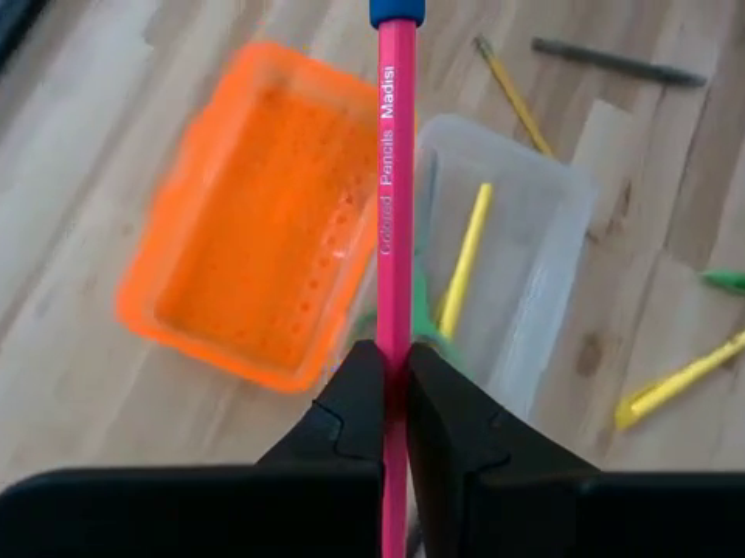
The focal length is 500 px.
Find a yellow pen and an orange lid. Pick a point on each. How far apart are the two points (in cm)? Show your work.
Yellow pen: pixel (647, 400), depth ≈ 36.1 cm
Orange lid: pixel (239, 285), depth ≈ 34.6 cm
Offset across the image ≈ 30.3 cm
Depth offset = 36.1 - 34.6 = 1.5 cm
Total distance = √(offset across the image² + depth offset²) = √(30.3² + 1.5²) = 30.3 cm
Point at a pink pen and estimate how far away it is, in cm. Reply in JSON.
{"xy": [395, 68], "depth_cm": 9.2}
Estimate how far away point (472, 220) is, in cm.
36.7
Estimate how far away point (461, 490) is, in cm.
6.3
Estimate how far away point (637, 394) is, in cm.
36.9
